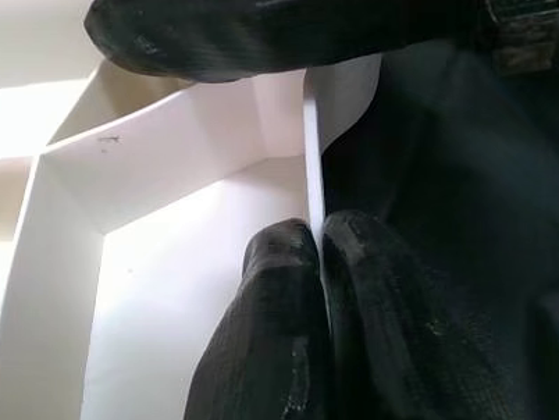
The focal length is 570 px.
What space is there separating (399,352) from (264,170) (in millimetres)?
107

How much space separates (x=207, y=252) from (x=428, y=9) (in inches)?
3.43

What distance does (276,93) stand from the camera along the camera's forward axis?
0.14m

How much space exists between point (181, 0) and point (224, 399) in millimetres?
72

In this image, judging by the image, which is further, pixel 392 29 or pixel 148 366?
pixel 148 366

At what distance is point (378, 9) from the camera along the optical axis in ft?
0.31

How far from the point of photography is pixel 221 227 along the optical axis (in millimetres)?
158

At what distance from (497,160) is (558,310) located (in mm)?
49

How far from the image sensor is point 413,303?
0.218 feet

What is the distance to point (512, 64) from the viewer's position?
103mm

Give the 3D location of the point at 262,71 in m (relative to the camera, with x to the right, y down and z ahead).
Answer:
(-0.003, -0.027, 0.112)

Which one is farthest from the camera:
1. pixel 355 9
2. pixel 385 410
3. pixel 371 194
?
pixel 371 194

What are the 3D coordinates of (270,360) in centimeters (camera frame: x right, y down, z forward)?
(-0.1, 1.6, 6.1)

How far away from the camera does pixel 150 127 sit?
0.14m

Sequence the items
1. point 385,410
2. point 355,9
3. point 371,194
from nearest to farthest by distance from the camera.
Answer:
1. point 385,410
2. point 355,9
3. point 371,194

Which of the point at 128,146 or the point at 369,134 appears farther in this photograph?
the point at 369,134

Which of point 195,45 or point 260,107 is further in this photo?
point 260,107

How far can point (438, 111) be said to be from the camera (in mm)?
187

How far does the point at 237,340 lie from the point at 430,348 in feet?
0.07

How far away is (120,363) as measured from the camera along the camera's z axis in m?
0.14

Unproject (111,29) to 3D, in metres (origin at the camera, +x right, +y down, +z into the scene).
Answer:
(-0.034, -0.037, 0.114)

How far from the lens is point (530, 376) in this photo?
5.72 inches
